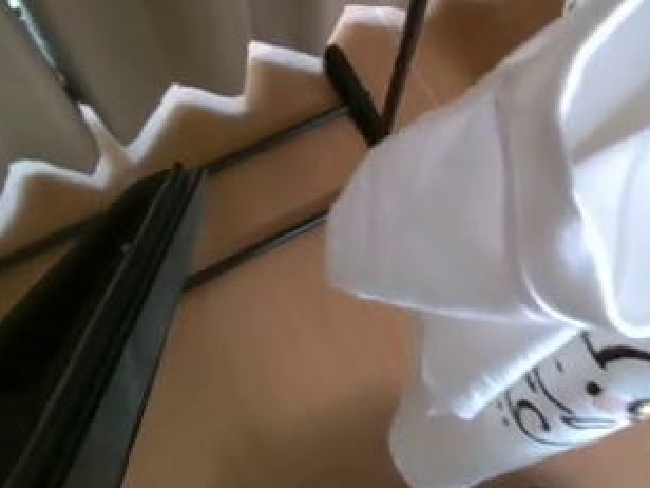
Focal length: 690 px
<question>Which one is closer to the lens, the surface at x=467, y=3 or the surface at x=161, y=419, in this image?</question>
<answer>The surface at x=161, y=419.</answer>
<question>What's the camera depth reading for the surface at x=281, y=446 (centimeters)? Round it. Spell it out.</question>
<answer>One hundred five centimetres.</answer>
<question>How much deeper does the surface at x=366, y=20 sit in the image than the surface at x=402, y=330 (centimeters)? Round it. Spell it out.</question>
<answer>Seventeen centimetres.</answer>
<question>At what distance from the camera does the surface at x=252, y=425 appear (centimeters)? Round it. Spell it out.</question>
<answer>One hundred six centimetres.</answer>
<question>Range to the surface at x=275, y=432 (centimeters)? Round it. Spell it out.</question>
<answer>One hundred five centimetres.</answer>
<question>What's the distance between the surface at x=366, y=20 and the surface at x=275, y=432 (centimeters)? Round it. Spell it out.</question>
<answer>Seventy-seven centimetres.</answer>
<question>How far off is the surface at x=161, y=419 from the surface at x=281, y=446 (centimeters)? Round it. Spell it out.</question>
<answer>Eighteen centimetres.</answer>
